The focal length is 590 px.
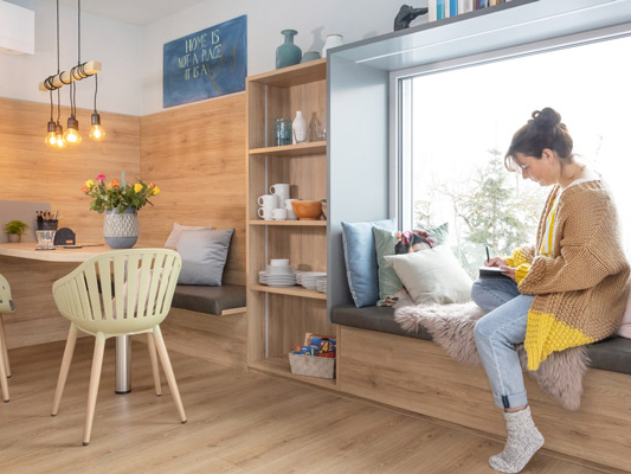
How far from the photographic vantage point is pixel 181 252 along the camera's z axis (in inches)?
160

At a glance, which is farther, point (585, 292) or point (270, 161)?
point (270, 161)

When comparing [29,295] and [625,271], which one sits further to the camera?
[29,295]

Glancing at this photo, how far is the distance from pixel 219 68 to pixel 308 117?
3.25 ft

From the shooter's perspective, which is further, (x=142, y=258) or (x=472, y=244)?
(x=472, y=244)

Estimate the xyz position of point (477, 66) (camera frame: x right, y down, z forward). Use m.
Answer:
(0.90, -0.94, 3.24)

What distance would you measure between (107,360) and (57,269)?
103 centimetres

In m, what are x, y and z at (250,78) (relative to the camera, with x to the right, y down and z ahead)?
(-0.40, -0.98, 3.65)

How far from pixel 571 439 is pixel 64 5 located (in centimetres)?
452

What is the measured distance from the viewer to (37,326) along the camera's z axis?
452 centimetres

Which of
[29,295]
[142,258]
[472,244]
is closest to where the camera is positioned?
[142,258]

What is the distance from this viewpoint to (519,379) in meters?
2.24

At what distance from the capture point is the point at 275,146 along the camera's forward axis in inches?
143

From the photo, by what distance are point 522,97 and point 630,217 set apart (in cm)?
83

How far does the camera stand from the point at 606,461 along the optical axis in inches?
87.0

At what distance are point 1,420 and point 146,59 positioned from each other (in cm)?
321

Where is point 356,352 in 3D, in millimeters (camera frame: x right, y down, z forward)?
(217, 604, 3083)

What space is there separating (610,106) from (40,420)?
3.09 m

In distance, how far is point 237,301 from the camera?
11.8 feet

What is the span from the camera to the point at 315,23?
3703 mm

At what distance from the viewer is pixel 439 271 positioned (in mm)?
2988

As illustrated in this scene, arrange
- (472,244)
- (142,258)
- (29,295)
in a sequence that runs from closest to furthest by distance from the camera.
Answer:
1. (142,258)
2. (472,244)
3. (29,295)

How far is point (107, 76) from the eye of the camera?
16.0ft
